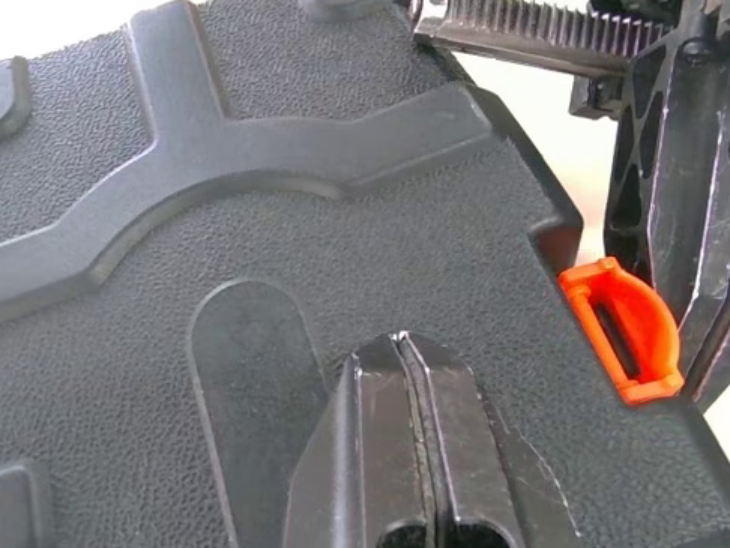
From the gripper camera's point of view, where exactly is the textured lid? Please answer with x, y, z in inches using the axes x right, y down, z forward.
(-1.4, -0.5, 4.6)
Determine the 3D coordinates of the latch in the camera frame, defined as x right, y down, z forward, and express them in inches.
(1.9, 0.0, 4.2)
